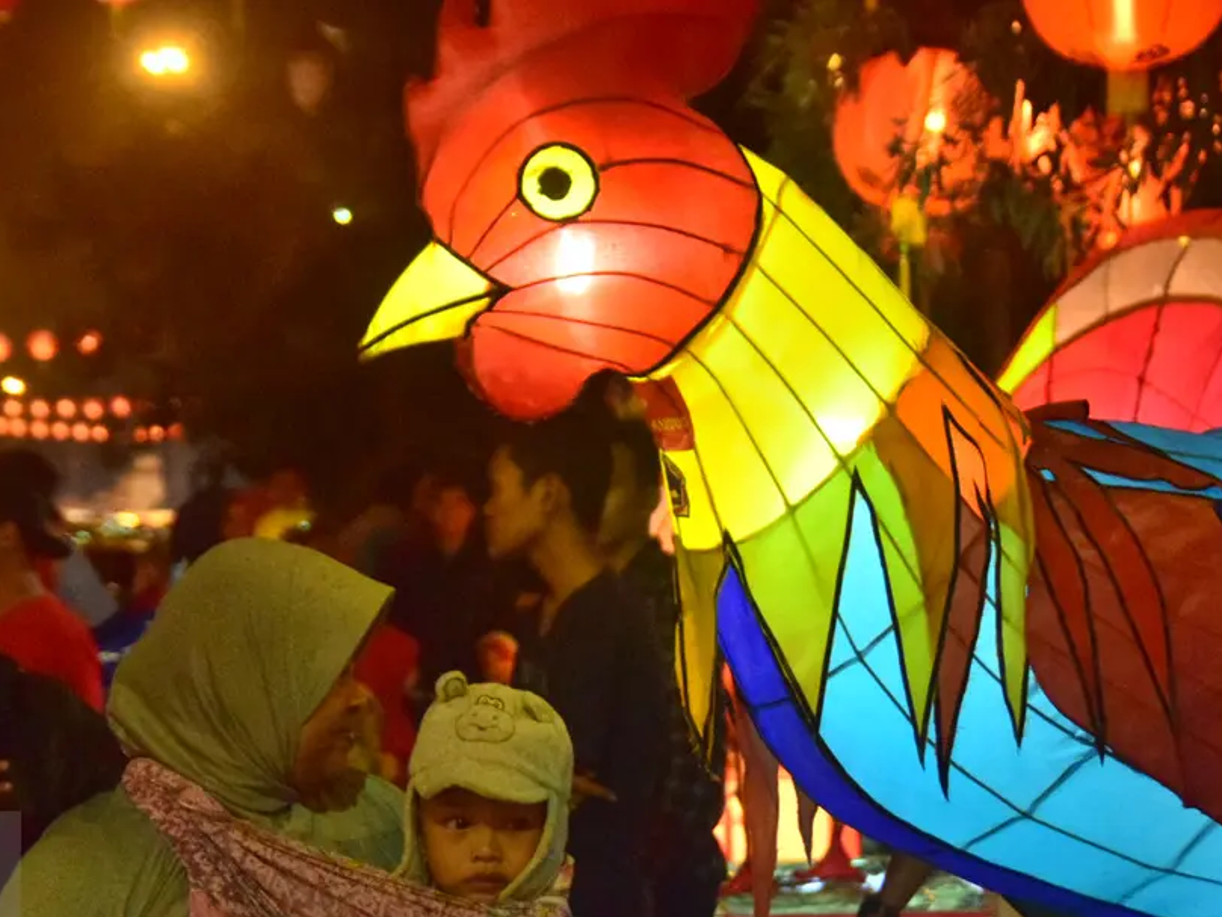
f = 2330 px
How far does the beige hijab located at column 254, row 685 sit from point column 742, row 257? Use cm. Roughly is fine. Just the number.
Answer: 70
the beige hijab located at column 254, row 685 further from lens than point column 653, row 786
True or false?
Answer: false
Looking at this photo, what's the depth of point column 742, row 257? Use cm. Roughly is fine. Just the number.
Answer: 252
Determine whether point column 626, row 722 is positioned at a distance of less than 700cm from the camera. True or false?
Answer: true
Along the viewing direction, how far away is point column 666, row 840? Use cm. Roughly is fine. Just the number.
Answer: 306
